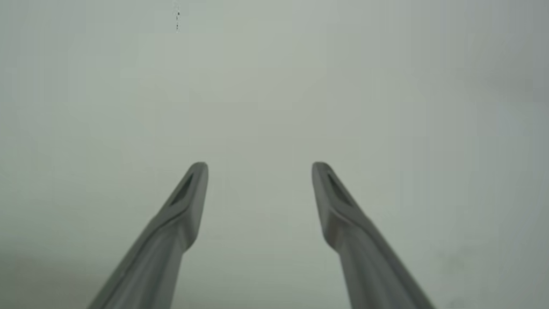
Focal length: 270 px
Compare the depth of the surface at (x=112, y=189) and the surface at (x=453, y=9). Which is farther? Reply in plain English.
The surface at (x=112, y=189) sits farther back.
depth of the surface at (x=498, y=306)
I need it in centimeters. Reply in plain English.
Roughly 53.1 cm.
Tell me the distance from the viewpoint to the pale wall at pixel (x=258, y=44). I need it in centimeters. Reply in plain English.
About 53.6 cm.
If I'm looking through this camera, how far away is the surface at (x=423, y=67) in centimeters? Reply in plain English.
Roughly 51.5 cm.
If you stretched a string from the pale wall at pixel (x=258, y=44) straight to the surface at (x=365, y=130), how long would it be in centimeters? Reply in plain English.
Approximately 27.8 cm.
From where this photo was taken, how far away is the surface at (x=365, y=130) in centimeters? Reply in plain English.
I'd estimate 53.2 cm.
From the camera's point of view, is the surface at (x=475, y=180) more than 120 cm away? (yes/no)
No.
